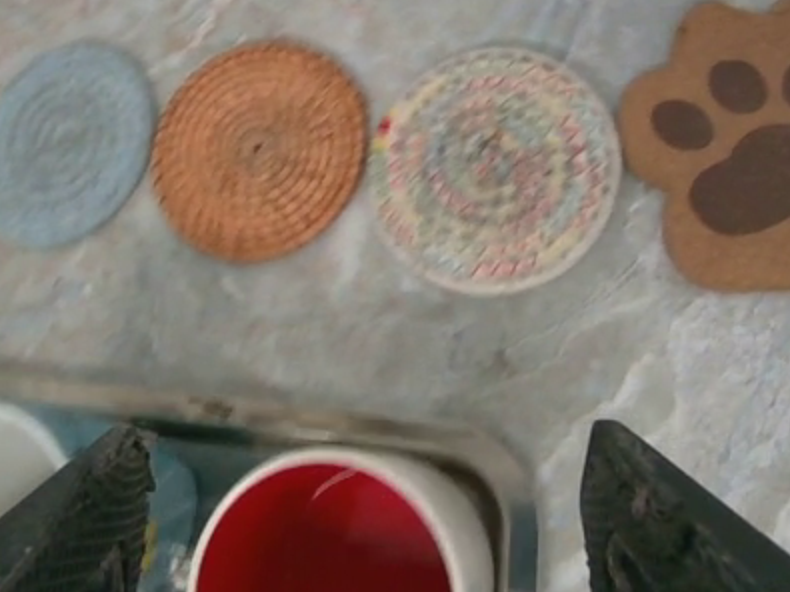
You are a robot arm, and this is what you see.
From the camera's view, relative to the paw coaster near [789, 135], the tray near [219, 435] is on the left.
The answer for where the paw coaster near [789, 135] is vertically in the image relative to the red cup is up.
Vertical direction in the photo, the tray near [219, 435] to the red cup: down.
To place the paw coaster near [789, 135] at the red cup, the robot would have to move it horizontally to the left in the image.
